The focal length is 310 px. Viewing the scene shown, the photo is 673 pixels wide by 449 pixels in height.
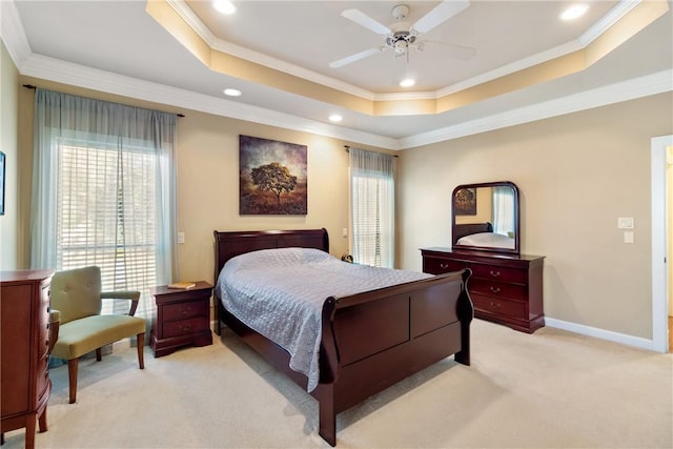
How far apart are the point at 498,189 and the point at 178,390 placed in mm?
4435

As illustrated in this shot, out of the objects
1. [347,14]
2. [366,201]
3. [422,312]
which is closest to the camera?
[347,14]

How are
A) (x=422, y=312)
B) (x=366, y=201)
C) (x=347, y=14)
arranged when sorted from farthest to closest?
(x=366, y=201) → (x=422, y=312) → (x=347, y=14)

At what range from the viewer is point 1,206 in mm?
2262

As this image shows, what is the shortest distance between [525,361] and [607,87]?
3.10 meters

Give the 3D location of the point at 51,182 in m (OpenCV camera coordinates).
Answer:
(-2.63, -0.39, 2.86)

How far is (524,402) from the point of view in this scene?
2.32m

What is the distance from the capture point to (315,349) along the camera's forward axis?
1970 millimetres

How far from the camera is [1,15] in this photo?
213 cm

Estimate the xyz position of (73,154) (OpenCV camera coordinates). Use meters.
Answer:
(-2.55, -0.68, 3.00)

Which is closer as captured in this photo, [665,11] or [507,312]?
[665,11]

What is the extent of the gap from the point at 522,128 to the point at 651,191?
156cm

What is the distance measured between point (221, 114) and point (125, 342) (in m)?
2.79

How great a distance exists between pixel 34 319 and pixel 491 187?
16.1 ft

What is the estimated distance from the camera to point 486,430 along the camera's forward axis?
202 cm

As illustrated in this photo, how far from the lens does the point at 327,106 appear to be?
4023mm

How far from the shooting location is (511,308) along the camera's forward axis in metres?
3.86

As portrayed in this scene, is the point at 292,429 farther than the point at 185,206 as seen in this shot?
No

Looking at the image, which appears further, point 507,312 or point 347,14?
point 507,312

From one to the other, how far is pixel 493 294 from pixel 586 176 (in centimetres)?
178

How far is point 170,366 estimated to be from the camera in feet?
9.45

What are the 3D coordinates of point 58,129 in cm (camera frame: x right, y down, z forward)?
(-261, -89, 291)

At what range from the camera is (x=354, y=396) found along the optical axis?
209 cm
